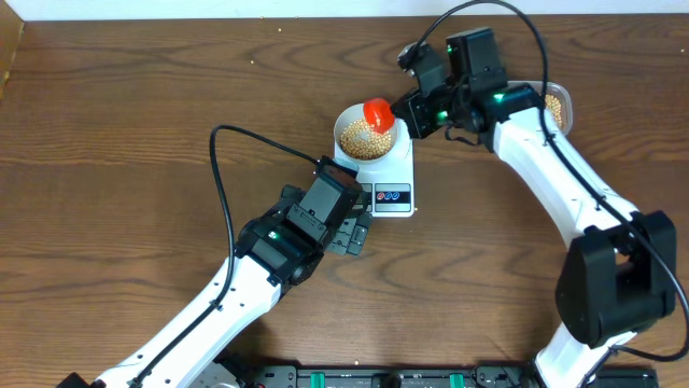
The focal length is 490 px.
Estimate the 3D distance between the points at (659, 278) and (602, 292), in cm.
5.8
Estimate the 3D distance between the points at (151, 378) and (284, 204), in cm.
33.9
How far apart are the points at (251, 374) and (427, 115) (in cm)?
46.0
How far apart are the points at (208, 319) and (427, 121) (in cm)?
44.2
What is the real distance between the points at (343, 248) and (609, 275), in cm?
34.9
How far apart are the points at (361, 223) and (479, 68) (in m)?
0.266
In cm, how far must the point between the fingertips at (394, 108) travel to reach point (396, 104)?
1.9
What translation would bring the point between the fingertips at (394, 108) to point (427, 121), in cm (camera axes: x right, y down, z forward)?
4.2, 3.5, -8.8
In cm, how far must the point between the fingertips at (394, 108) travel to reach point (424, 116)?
10.3
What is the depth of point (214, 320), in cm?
46.6
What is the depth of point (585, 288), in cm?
45.6
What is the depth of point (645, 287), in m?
0.475
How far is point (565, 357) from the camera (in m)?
0.598
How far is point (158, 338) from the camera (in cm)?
44.7
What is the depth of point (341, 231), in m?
0.694
